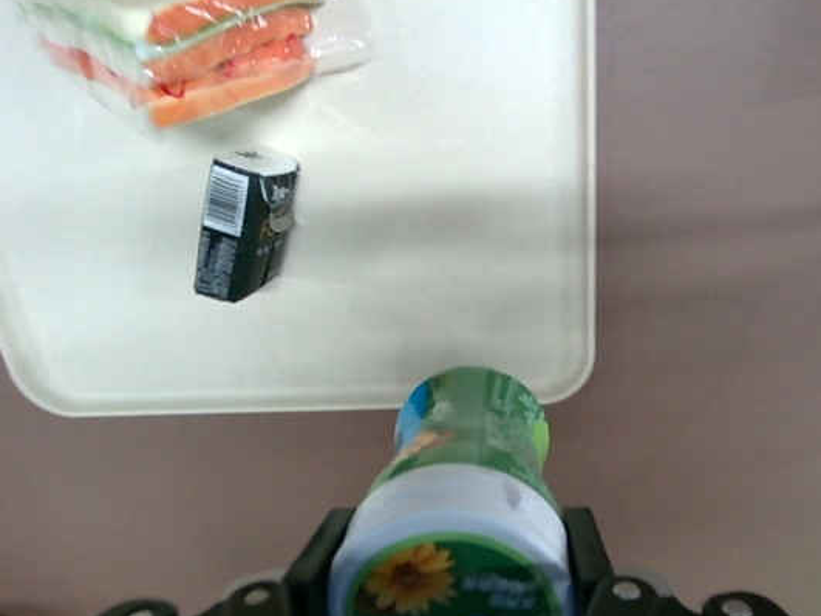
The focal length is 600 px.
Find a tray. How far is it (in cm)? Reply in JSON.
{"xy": [464, 186], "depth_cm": 34.2}
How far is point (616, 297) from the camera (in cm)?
36.6
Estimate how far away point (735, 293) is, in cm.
36.2
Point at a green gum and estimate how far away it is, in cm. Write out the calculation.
Pixel: (458, 530)
Edge pixels: (348, 531), (565, 531)
Size in pixels = 565 − 348 = 217 px
Actual size ≈ 4.5 cm
Distance = focal length × actual size / size in pixels = 600 × 4.5 / 217 = 12.4 cm
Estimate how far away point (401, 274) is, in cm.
36.3
